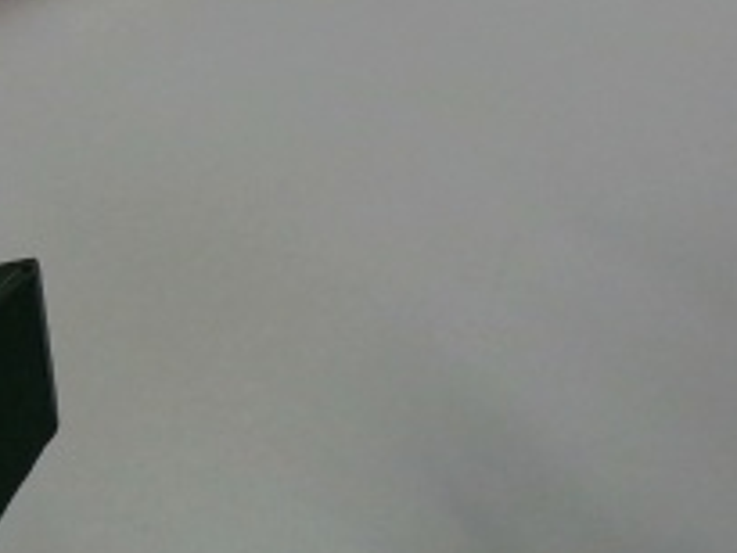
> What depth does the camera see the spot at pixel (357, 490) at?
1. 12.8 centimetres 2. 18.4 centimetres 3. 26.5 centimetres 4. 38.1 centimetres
2
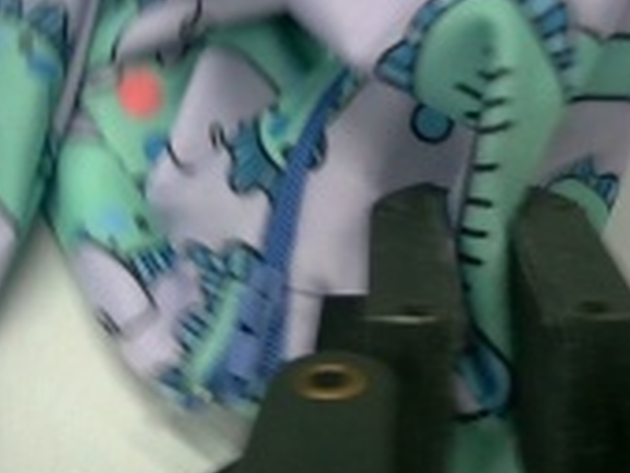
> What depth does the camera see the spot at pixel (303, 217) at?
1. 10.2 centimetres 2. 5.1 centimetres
1
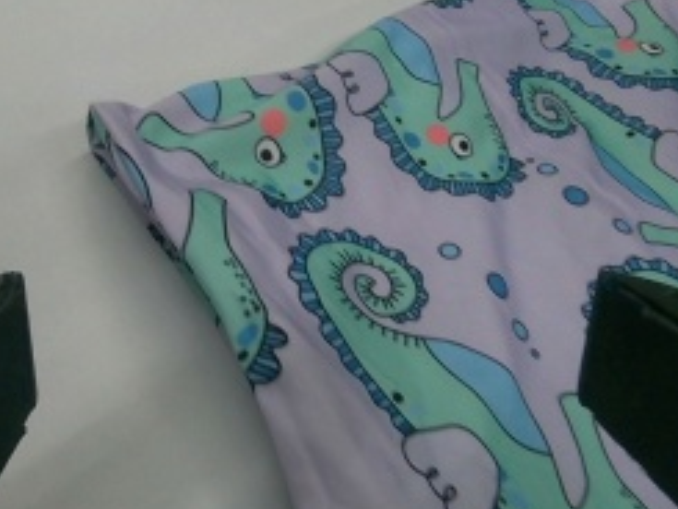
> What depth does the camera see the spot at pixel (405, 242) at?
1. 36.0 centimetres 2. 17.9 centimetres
2
